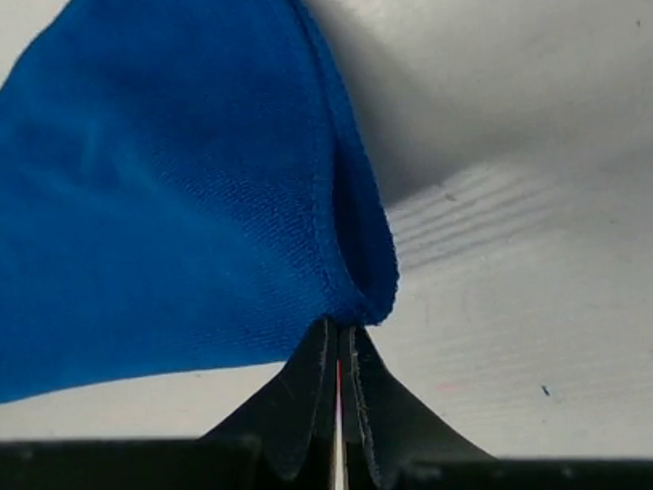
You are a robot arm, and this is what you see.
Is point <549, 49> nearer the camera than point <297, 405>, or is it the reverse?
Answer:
point <297, 405>
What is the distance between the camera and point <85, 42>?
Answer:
20.7 cm
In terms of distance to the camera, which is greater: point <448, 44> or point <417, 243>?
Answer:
point <417, 243>
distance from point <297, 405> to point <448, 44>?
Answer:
11.1 cm
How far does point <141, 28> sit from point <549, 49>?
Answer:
12.2 cm
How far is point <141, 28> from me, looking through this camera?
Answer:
19.8 cm
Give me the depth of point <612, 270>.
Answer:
17.3 cm
